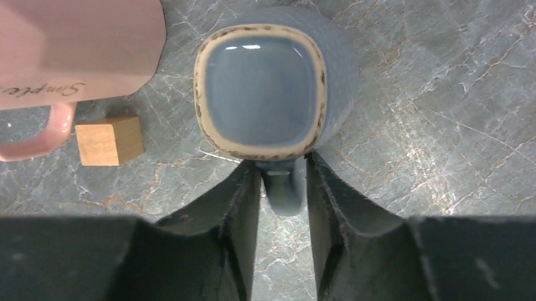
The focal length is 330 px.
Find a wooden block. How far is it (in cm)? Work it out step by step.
Position in the image: (108, 141)
Edge pixels: (106, 119), (115, 166)
Apparent span = √((115 - 106)² + (166 - 119)²) = 48 px
Real span ≈ 2.7 cm
Depth = focal length × real span / apparent span = 330 × 2.7 / 48 = 18.6 cm
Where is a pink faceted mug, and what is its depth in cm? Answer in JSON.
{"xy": [50, 22], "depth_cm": 12.0}
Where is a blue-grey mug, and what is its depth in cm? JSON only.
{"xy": [263, 94], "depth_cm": 10.6}
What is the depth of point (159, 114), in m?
0.20
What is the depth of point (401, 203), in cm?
19.0
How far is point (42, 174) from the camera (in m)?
0.23
